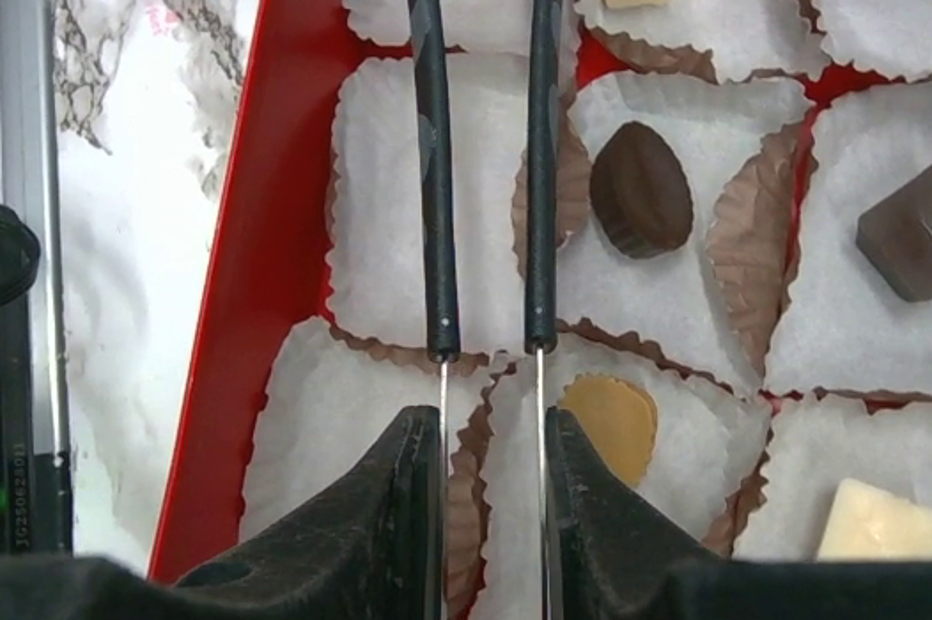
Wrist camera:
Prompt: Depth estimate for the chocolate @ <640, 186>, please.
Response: 207 mm.

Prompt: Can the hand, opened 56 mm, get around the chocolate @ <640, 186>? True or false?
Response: True.

